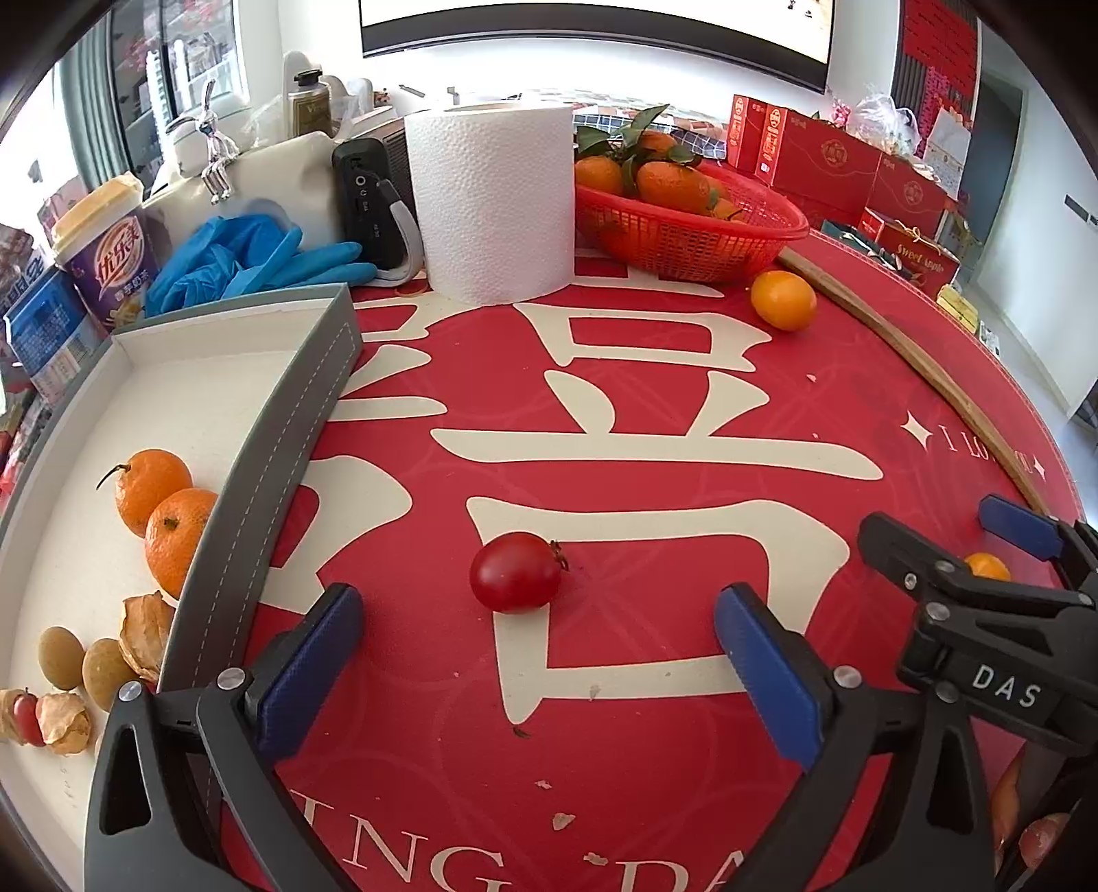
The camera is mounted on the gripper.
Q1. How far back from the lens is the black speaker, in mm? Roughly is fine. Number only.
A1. 187

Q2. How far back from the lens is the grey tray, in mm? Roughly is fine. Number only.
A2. 116

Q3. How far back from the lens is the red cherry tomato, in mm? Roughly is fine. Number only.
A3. 101

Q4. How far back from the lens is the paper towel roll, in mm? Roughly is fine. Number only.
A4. 156

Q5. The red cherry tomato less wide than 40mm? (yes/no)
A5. Yes.

